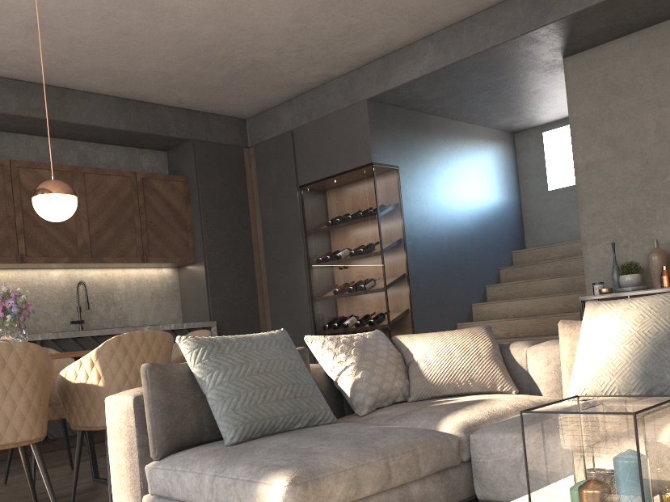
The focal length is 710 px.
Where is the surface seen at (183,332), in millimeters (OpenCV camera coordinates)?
(-1417, 767, 6696)

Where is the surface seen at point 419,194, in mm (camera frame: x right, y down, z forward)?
(802, -529, 6799)

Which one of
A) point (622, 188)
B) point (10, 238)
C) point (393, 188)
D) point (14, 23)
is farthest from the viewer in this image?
point (393, 188)

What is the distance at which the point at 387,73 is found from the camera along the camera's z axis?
20.6ft

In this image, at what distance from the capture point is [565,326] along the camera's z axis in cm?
314

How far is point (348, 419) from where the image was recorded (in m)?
3.09

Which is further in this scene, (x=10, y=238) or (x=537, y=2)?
(x=10, y=238)

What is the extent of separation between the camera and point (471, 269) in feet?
23.7

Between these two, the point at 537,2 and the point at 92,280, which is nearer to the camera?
the point at 537,2

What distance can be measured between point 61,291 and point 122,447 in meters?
4.25

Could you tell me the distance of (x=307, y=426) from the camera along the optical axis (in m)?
2.70

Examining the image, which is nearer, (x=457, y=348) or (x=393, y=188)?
(x=457, y=348)

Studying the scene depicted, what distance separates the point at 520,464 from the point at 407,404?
2.77 feet

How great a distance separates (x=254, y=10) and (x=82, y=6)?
1.15m

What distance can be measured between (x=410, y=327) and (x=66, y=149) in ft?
11.7

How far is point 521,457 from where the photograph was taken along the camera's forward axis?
2370 mm

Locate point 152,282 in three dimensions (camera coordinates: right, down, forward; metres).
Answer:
(-1.82, 0.32, 7.19)

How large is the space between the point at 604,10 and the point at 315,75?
258cm

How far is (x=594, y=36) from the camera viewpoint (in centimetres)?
549

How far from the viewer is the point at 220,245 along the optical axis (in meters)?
7.21

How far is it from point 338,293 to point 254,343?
3.92 metres

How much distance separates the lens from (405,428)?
8.41ft

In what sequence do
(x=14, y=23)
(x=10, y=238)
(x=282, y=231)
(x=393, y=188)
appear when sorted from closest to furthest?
(x=14, y=23), (x=10, y=238), (x=393, y=188), (x=282, y=231)
